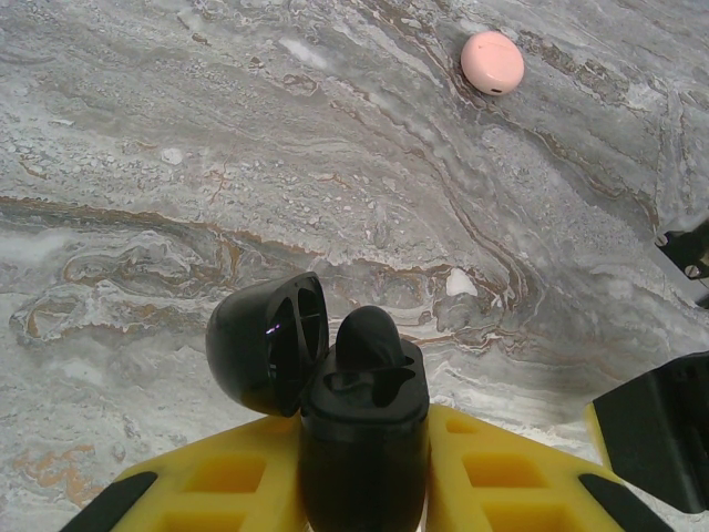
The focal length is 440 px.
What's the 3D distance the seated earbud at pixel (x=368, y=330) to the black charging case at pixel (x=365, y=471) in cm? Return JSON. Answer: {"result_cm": 2.7}
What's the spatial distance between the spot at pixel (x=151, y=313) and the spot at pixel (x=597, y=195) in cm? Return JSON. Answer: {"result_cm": 32.1}
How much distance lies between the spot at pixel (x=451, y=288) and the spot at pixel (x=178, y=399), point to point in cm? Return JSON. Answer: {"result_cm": 16.1}
